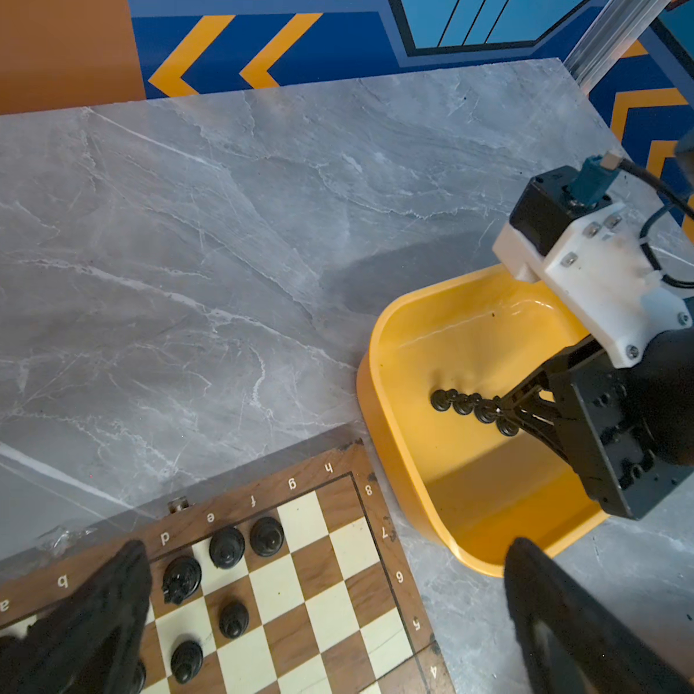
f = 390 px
Do your fingertips sit left of the yellow tray seen at (484,487)? Return a boolean.
Answer:
True
Which 3D move takes the black pawn seen at (268,536) to the yellow tray seen at (484,487), stated as camera left/right, up/down and forward/back distances?
Answer:
150 mm right, then 3 mm up, then 66 mm forward
Which way must the board seen at (338,632) move to reach the yellow tray seen at (484,487), left or right?
Answer:
Right
To get the yellow tray seen at (484,487) onto the board seen at (338,632), is the required image direction down or up?
Answer:
Down
